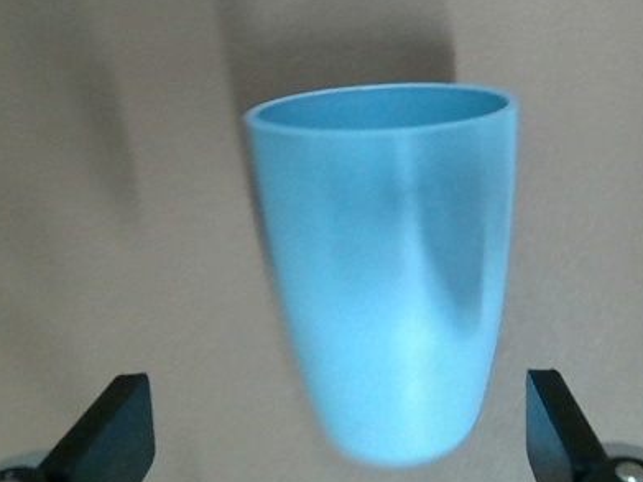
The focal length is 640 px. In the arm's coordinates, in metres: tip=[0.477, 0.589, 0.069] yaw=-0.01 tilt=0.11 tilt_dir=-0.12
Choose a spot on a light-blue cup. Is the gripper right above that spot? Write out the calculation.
Light-blue cup: pixel (383, 181)
Spot straight below the gripper: (337, 356)
Error right in the picture ≈ 0.011 m
Error up in the picture ≈ 0.052 m
Picture right, in the arm's axes = (cos(yaw), sin(yaw)) = (cos(-0.01), sin(-0.01)) = (1.000, -0.010)
Picture up, in the arm's axes = (-sin(yaw), cos(yaw)) = (0.010, 1.000)
Move = error right × picture right + error up × picture up = 0.011 × (1.000, -0.010) + 0.052 × (0.010, 1.000) = (0.012, 0.052) m
Target = tip + move = (0.477, 0.589) + (0.012, 0.052) = (0.489, 0.641) m
Distance to move = √(0.012² + 0.052²) = 0.053 m
Lined up (within 0.02 m)? 0.053 ≥ 0.02, so no
